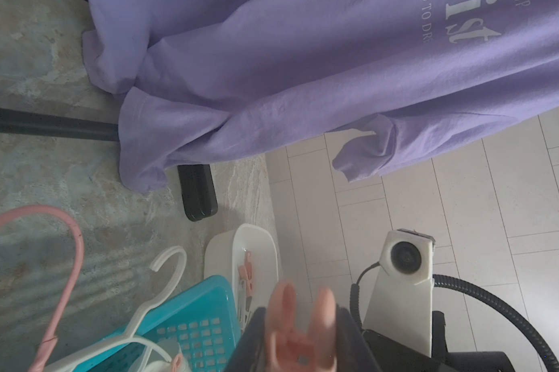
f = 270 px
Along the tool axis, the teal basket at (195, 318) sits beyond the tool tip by 5.6 inches.
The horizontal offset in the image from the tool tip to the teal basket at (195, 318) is 4.8 inches left.
